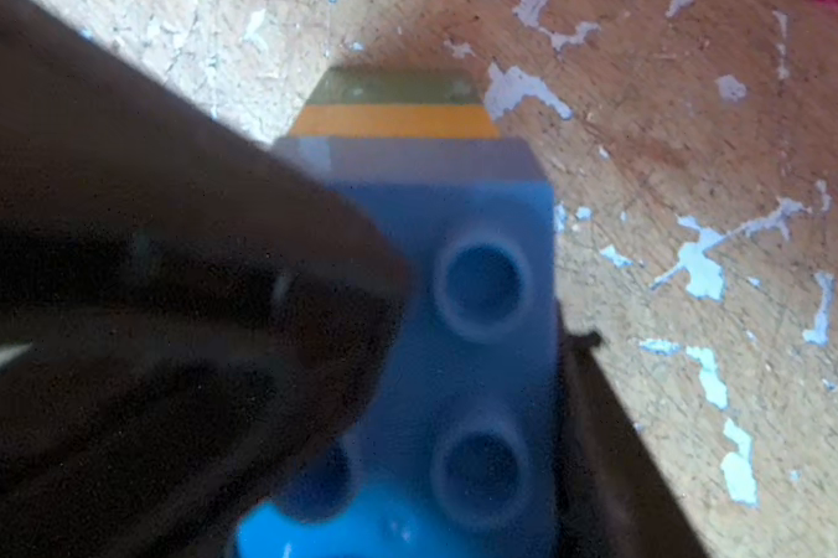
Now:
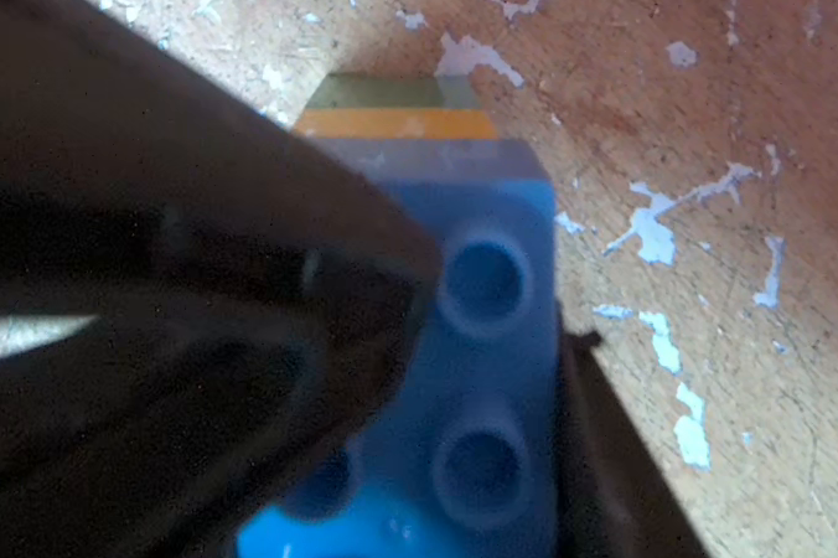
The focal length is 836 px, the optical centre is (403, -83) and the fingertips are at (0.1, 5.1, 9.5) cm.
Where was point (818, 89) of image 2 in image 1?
out of view
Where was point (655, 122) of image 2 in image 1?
[703, 155]
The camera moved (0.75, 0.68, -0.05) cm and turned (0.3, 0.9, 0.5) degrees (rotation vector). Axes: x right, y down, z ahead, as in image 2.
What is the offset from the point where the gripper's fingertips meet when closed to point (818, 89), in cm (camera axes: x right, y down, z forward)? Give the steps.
In image 1: out of view, so can't triangulate
Depth ≈ 17.7 cm
Right of the camera ≈ 8.8 cm
Down from the camera ≈ 3.4 cm
From the fingertips = (right, down, depth) − fingertips = (8.8, 3.4, 17.7) − (0.1, 5.1, 9.5) = (8.7, -1.7, 8.2) cm
Between the fingers? no
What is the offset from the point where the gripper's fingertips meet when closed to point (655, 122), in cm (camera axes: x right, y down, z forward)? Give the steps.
In image 1: (703, 155)
Lens distortion: small
Corrected for the turn = (703, 155) rotated by (-0.3, -0.9, -0.5) degrees = (691, 156)
Parallax in x = 691 − 655 = 36 px
Pixels from centre = 691 − 403 = 288 px
Depth = (focal length × move right − pixels from centre × move ahead) / parallax = (836 × 0.75 − 288 × (-0.05)) / 36 = (627 − (-14.4)) / 36 = 641.4 / 36 = 17.8 cm
Right of the camera ≈ 5.4 cm
Down from the camera ≈ 4.1 cm
From the fingertips = (right, down, depth) − fingertips = (5.4, 4.1, 17.8) − (0.1, 5.1, 9.5) = (5.3, -1.0, 8.3) cm
Between the fingers? no
